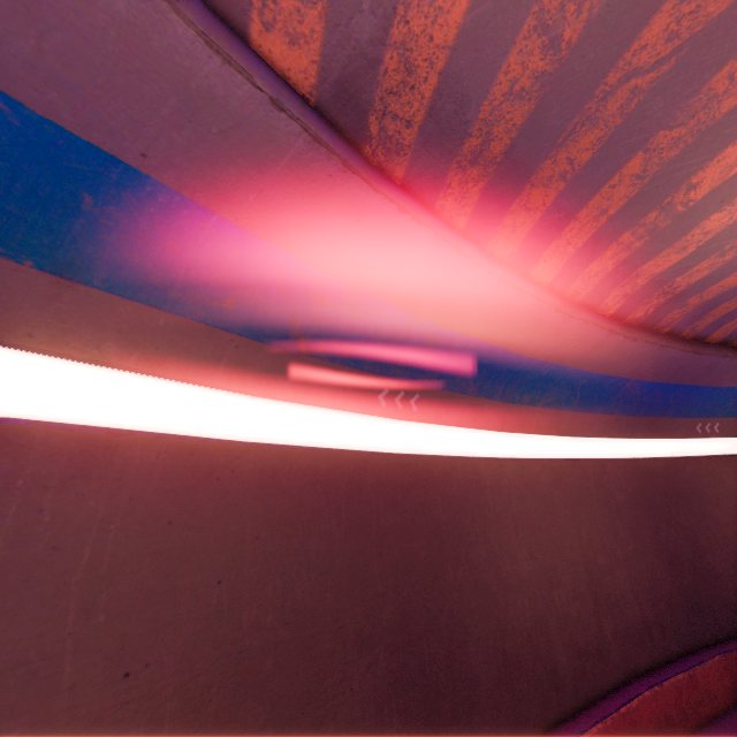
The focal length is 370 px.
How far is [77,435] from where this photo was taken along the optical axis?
448 cm

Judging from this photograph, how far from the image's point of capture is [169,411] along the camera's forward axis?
574cm

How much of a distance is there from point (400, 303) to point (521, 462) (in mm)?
7118

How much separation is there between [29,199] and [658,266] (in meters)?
12.7

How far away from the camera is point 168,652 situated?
15.0 ft

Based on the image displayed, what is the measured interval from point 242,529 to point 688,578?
16461 mm

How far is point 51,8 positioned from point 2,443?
4.21 meters

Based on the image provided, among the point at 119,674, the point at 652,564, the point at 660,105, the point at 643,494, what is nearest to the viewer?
the point at 119,674

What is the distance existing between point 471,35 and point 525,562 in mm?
11513

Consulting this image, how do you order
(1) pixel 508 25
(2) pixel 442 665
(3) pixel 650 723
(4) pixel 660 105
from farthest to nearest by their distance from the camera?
(3) pixel 650 723
(2) pixel 442 665
(4) pixel 660 105
(1) pixel 508 25

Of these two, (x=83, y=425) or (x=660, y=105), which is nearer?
(x=83, y=425)

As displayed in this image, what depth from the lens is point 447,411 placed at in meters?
9.70

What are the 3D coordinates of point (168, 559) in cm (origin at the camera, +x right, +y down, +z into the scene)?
(-264, 252, 487)

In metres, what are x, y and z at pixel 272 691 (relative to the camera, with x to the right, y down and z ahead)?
(-1.39, 4.66, 5.32)

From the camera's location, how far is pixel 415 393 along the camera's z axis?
8984 millimetres

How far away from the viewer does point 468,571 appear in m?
8.85

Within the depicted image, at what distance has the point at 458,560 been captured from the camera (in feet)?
28.9

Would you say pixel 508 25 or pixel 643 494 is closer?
pixel 508 25

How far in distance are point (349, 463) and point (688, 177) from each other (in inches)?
344

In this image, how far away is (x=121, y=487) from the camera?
4.71 m

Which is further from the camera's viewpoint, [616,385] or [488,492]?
[616,385]

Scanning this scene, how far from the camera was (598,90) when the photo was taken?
18.0 ft

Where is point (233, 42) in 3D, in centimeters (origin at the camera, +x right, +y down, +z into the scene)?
(-148, -358, 404)
